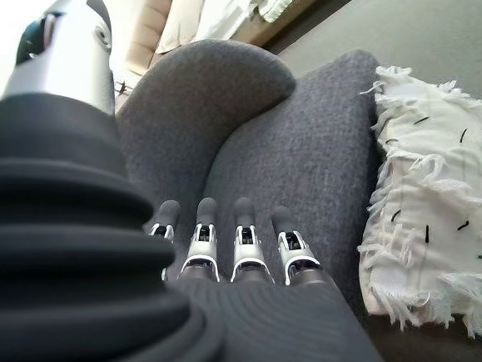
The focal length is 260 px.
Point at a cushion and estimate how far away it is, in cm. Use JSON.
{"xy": [430, 248], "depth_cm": 37.5}
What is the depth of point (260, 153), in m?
0.712
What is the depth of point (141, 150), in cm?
95.9
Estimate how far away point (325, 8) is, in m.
1.409
